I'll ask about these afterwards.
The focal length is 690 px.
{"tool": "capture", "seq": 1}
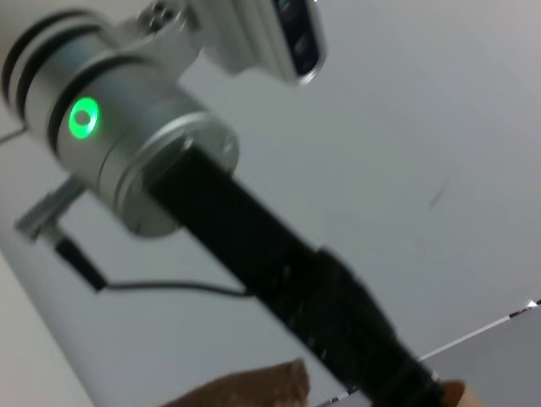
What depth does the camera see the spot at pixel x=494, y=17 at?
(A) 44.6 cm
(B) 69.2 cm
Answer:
B
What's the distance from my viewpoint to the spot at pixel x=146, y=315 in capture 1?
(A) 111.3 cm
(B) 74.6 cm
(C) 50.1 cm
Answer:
B
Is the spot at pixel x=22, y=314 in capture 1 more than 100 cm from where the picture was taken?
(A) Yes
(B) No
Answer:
B
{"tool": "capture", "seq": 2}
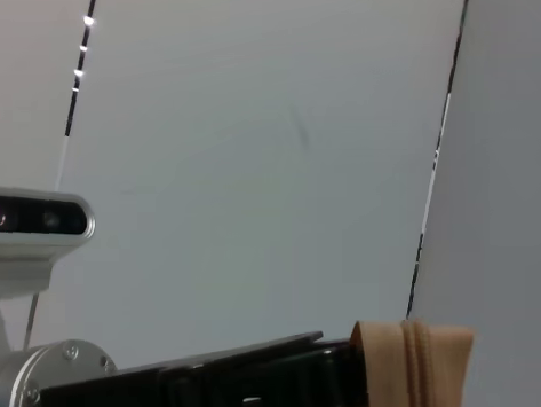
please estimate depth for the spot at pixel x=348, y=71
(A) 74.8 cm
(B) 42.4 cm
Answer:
A
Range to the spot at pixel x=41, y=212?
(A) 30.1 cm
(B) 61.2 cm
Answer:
A
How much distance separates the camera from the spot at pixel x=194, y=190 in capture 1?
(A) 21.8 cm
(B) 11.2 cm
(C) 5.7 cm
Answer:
A
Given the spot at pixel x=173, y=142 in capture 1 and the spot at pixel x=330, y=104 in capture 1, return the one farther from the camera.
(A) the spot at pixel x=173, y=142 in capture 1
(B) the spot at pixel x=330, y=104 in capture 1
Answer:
B
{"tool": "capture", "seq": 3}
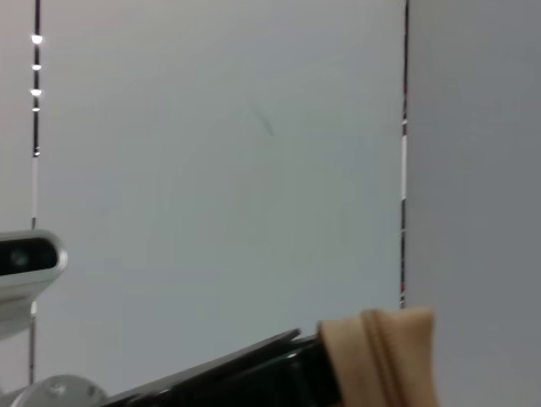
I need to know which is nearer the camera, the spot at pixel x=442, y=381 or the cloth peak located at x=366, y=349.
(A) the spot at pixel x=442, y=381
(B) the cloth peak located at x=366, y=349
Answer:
B
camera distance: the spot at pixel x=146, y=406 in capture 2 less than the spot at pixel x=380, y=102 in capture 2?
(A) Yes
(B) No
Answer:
A
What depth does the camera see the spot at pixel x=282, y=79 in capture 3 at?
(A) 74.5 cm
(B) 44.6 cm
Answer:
A
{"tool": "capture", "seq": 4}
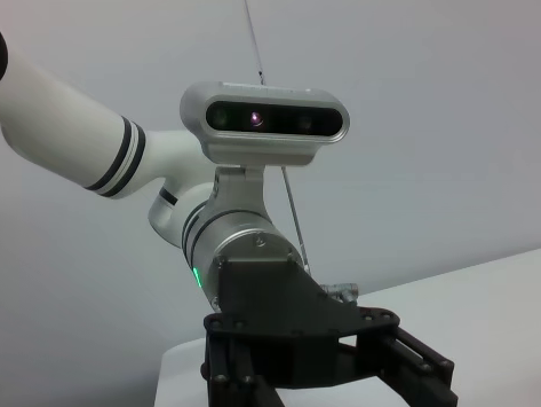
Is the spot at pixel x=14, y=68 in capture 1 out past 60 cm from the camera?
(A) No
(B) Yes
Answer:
A
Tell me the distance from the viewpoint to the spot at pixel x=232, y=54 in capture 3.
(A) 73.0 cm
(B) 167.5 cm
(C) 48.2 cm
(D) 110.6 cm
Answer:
A
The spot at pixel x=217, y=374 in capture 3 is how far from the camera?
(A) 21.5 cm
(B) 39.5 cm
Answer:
A
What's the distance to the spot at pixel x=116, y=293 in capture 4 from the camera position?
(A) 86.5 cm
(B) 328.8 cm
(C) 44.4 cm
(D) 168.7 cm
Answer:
A
